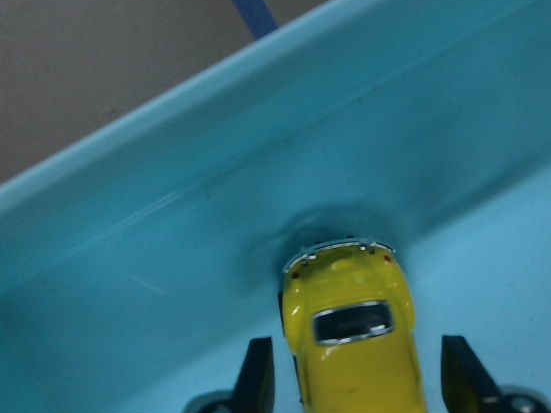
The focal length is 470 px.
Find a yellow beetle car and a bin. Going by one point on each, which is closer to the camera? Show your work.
Yellow beetle car: at (347, 307), depth ≈ 15.1 cm
Bin: at (445, 112), depth ≈ 17.6 cm
Compare the depths: 15.1 < 17.6
Closer to the camera: yellow beetle car
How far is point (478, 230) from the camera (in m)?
0.182
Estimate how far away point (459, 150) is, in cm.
17.8
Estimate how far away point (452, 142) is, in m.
0.178
